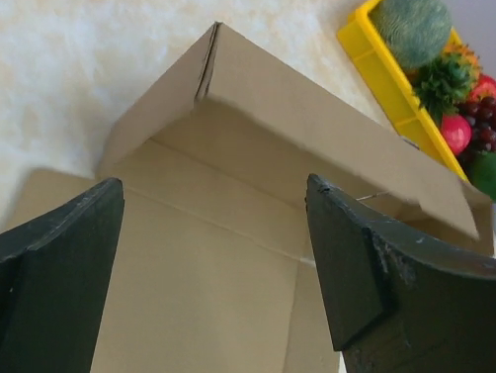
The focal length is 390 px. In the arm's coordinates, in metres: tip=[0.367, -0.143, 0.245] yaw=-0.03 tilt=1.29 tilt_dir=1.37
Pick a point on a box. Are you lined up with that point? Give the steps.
Box: pixel (215, 152)
Where the gripper would land if lowered vertically: (81, 241)
Gap right in the picture ≈ 0.110 m
Gap up in the picture ≈ 0.086 m
Picture right, in the arm's axes = (cos(yaw), sin(yaw)) = (cos(-0.03), sin(-0.03)) = (1.000, -0.030)
Picture up, in the arm's axes = (-sin(yaw), cos(yaw)) = (0.030, 1.000)
Move = gap right · picture right + gap up · picture up = 0.110 · (1.000, -0.030) + 0.086 · (0.030, 1.000) = (0.113, 0.083) m
Target = tip + move = (0.367, -0.143) + (0.113, 0.083) = (0.480, -0.060) m
Length of the move = √(0.113² + 0.083²) = 0.140 m
Lined up (within 0.02 m)? 0.140 ≥ 0.02, so no
